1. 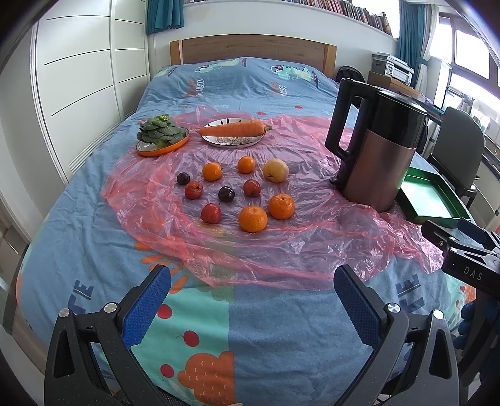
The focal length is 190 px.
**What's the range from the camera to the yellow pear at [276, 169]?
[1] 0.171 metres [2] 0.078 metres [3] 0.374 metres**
3

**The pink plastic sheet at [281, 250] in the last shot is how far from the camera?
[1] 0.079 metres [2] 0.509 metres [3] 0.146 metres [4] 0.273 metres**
4

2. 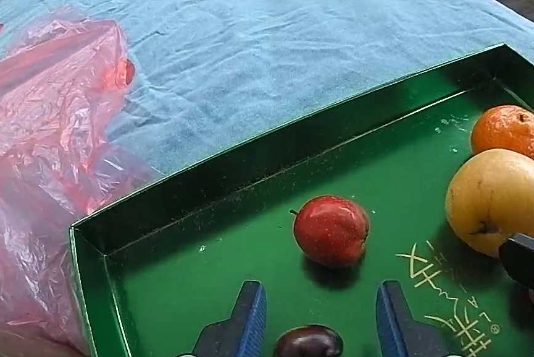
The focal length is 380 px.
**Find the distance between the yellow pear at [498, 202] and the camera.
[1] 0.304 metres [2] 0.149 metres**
2

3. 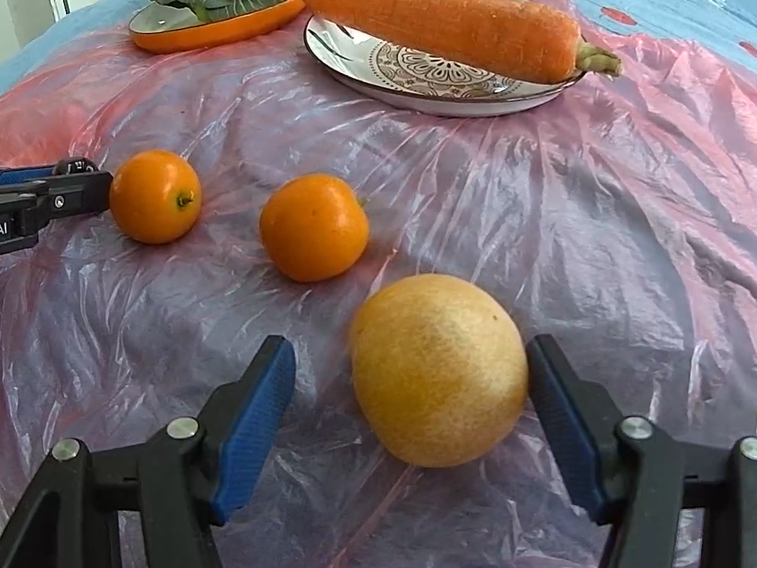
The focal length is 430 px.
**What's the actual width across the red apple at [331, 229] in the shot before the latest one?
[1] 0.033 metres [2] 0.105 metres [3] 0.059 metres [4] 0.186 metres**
1

